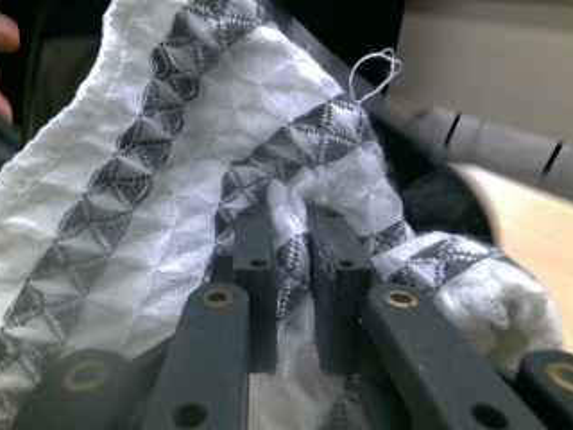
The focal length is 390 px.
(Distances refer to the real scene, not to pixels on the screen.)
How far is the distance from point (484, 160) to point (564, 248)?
5.034 ft

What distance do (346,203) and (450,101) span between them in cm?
175.1

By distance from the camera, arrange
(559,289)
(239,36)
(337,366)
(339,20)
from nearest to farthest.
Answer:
(337,366) < (239,36) < (559,289) < (339,20)

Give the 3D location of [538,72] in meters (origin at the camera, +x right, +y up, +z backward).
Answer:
(0.857, 0.488, -1.400)

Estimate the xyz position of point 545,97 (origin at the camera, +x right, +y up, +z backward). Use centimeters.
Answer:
(89.1, 40.7, -141.8)

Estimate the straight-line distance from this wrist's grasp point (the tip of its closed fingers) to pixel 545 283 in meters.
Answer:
0.316

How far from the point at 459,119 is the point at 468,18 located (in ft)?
2.116

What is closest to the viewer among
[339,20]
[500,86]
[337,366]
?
[337,366]

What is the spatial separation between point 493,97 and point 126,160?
5.614 feet

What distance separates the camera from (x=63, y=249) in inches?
3.53

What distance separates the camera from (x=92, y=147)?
0.093 metres

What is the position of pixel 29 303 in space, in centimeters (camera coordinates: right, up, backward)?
(-6.0, -2.1, -8.6)

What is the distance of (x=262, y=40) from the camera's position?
10.4cm

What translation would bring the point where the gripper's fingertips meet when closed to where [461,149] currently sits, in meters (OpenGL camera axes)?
(0.794, 0.306, -1.735)

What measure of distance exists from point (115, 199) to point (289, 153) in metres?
0.047

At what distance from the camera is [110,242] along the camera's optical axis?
9.5 cm

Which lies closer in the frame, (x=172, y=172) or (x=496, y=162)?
(x=172, y=172)

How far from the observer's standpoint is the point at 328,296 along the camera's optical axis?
7.9 cm

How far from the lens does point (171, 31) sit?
0.311 feet

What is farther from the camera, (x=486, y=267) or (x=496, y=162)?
(x=496, y=162)

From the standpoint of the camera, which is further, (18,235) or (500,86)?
(500,86)

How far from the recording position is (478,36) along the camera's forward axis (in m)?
1.477

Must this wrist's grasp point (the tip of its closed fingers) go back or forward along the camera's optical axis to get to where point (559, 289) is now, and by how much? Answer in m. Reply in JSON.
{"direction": "forward", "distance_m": 0.222}

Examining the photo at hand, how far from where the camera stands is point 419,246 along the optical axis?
0.325 feet

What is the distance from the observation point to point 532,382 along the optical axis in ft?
0.184

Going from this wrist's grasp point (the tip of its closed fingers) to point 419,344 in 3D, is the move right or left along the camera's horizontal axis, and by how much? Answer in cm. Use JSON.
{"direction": "right", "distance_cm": 2.1}

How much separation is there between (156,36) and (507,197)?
1.445 ft
